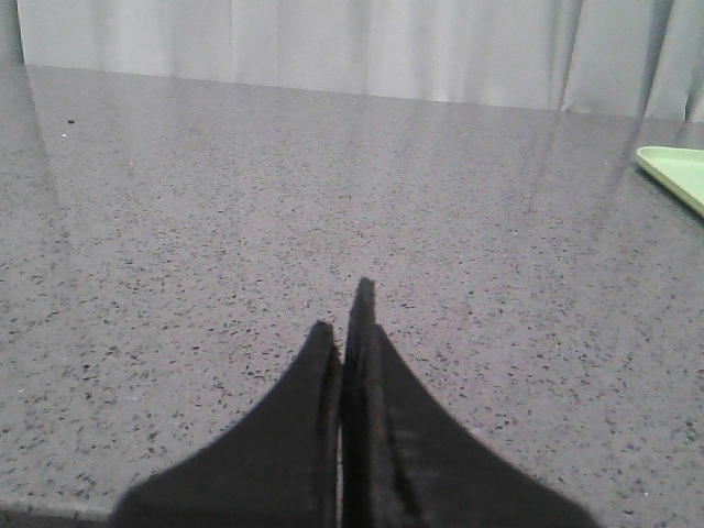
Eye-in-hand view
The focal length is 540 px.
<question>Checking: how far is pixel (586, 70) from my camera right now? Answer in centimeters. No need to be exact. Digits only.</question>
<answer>70</answer>
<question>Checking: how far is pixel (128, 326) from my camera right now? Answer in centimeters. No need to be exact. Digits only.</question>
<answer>25</answer>
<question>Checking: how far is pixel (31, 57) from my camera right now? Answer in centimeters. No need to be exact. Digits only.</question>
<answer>74</answer>
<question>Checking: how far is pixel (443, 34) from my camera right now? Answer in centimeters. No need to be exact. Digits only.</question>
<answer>70</answer>
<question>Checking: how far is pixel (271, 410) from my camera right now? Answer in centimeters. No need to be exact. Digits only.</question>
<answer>8</answer>
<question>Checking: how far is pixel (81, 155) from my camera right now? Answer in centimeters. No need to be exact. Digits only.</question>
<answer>44</answer>
